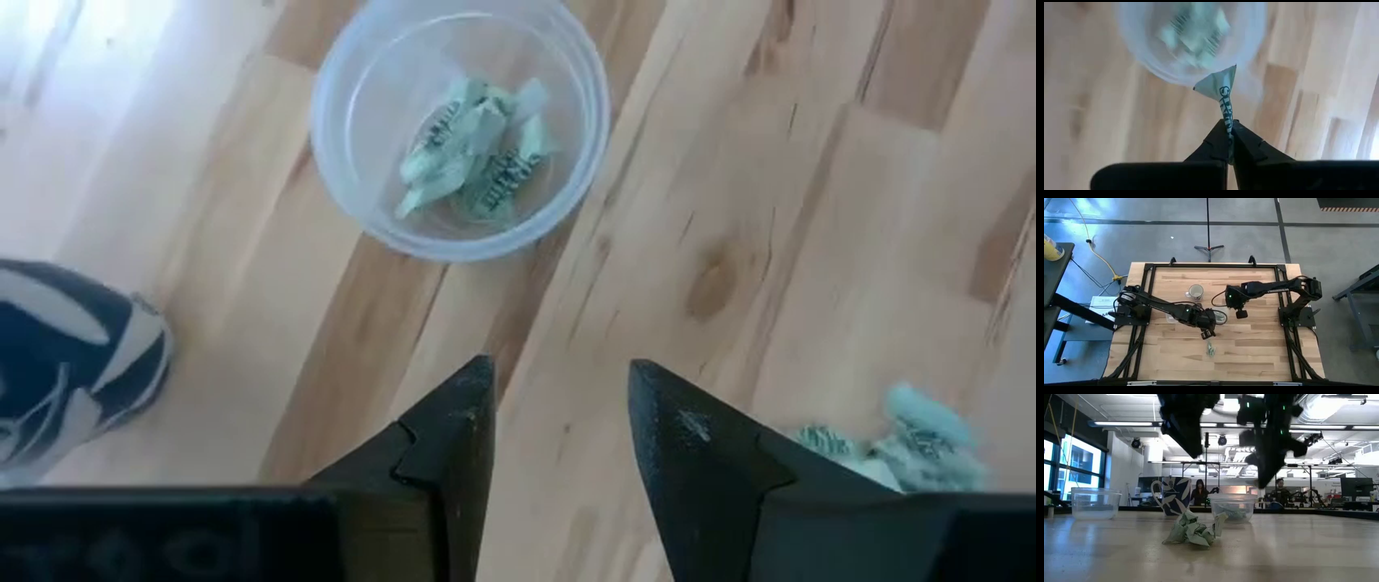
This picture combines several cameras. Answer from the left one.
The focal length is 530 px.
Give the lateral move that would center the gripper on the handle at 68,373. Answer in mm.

Left 168 millimetres

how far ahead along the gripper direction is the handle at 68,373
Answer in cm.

6.3 centimetres

